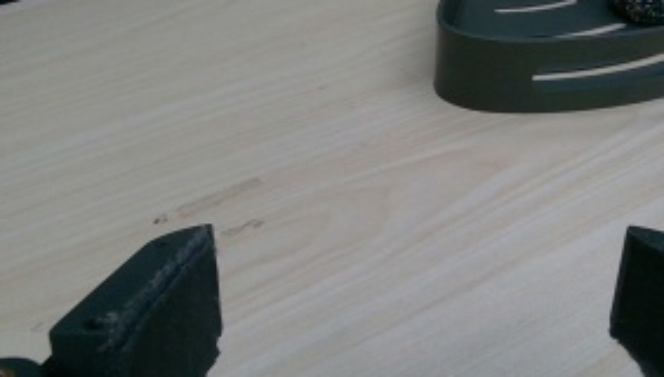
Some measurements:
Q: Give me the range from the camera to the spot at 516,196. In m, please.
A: 0.22 m
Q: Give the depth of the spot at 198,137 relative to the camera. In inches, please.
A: 11 in
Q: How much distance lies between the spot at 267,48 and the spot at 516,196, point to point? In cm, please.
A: 19 cm
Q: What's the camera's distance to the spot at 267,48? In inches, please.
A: 13 in
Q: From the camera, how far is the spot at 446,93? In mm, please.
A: 269 mm
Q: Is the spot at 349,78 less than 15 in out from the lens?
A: yes
